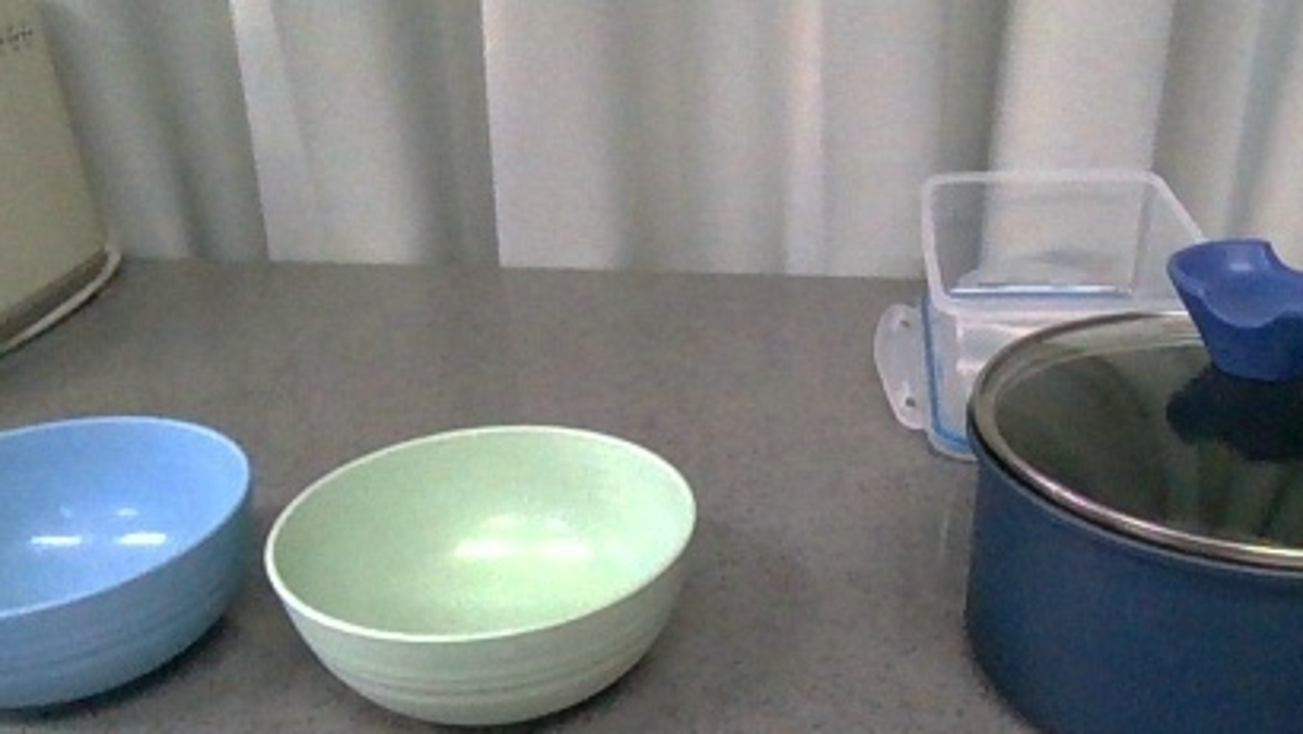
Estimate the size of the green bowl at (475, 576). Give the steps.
True span ≈ 12.5 cm
Edge pixels: (271, 575), (681, 575)
Apparent span = 681 - 271 = 410 px
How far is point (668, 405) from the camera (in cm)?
61.7
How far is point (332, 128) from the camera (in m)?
0.753
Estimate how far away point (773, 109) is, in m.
0.742
